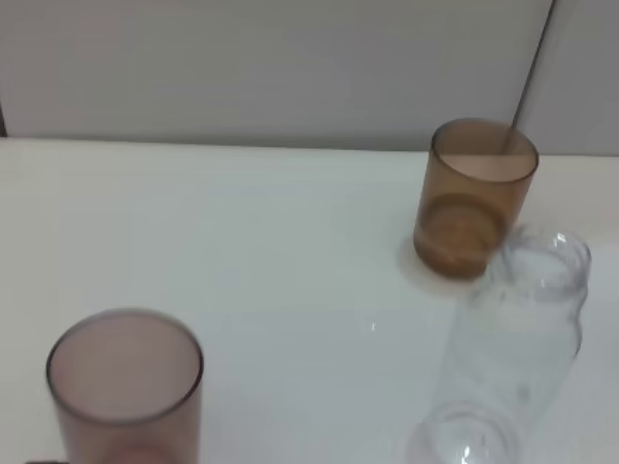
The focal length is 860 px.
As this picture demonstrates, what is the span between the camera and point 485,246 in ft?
1.834

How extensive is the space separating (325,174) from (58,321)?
0.240m

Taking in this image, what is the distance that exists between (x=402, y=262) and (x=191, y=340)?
23.3cm

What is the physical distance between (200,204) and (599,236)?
298 mm

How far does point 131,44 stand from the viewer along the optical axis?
0.634 m

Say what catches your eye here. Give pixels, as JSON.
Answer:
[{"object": "pinkish cup", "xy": [128, 408]}, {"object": "clear capless bottle", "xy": [510, 350]}]

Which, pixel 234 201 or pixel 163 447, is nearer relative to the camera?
pixel 163 447

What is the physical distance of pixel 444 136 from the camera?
572 mm

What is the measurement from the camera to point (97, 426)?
370mm

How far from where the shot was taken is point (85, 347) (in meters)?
0.398

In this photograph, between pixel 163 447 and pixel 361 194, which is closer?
pixel 163 447

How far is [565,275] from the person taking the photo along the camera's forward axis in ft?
1.345

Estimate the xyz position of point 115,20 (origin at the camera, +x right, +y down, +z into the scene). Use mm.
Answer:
(-137, -149, 621)

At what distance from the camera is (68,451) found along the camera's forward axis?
408 millimetres

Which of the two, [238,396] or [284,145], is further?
[284,145]

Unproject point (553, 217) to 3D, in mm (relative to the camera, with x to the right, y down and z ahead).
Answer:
(186, -11, 656)

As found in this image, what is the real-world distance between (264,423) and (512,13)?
351mm

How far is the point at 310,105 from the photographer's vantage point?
26.72 inches
